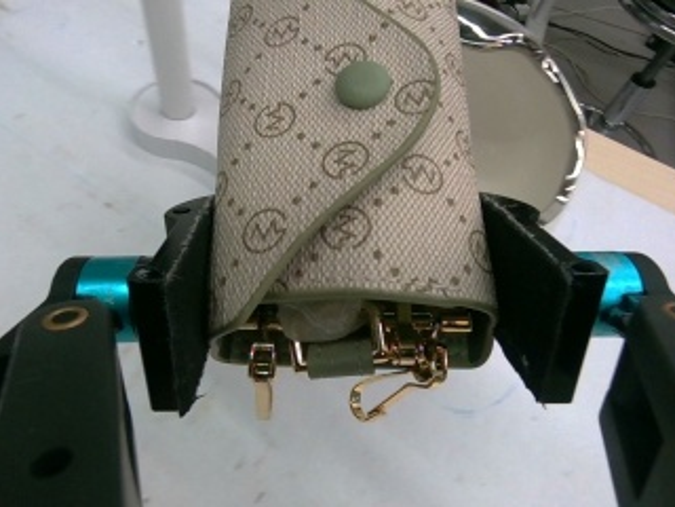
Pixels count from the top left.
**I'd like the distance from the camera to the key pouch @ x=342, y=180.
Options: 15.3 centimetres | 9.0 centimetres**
9.0 centimetres

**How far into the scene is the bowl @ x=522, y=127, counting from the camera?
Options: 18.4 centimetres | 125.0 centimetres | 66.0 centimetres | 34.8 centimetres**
18.4 centimetres

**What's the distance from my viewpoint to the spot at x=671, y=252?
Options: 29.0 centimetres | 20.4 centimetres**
29.0 centimetres

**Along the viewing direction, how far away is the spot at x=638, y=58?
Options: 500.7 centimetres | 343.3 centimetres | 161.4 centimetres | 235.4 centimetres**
161.4 centimetres

